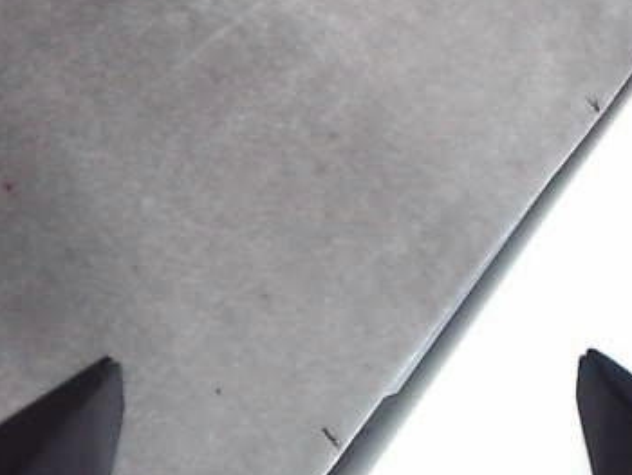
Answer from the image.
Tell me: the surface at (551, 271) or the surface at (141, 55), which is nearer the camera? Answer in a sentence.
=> In the depth comparison of the surface at (551, 271) and the surface at (141, 55), the closer one is the surface at (141, 55).
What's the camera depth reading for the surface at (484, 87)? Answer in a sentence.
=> In this image, the depth of the surface at (484, 87) is roughly 14.7 inches.
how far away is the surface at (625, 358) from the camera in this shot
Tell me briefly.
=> The depth at the surface at (625, 358) is 14.7 inches.
